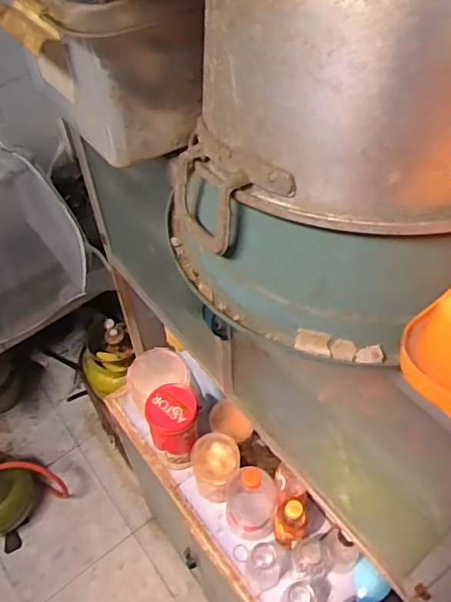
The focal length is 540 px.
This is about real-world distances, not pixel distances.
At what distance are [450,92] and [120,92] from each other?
27.5cm

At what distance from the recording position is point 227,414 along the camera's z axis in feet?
3.681

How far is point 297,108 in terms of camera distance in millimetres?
311

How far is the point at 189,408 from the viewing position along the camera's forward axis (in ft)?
3.335

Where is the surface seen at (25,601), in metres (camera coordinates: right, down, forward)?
(-0.627, 0.942, 1.726)

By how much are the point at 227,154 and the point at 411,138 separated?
0.398 ft

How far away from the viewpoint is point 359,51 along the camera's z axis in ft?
0.922

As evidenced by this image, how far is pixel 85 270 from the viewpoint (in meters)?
1.634

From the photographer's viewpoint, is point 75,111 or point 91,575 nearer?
point 75,111

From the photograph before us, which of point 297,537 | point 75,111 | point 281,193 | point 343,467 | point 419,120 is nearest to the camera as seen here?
point 419,120

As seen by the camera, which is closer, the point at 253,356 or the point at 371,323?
the point at 371,323

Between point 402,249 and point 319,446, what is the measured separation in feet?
1.147

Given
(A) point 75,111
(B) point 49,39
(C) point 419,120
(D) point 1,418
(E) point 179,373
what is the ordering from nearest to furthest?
1. (C) point 419,120
2. (B) point 49,39
3. (A) point 75,111
4. (E) point 179,373
5. (D) point 1,418

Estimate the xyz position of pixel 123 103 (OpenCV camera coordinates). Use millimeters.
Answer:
(-90, -174, 468)

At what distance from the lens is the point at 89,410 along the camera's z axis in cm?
215.7

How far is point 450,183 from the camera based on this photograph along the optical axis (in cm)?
32.2

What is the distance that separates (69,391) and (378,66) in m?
2.100

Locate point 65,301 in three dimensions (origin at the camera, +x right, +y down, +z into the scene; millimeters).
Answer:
(-542, -1, 1825)

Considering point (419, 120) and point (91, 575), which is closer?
point (419, 120)

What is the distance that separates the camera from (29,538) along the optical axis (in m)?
1.979

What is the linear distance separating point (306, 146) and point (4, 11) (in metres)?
0.356

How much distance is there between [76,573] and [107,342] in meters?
0.786

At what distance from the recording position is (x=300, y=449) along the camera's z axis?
674 mm
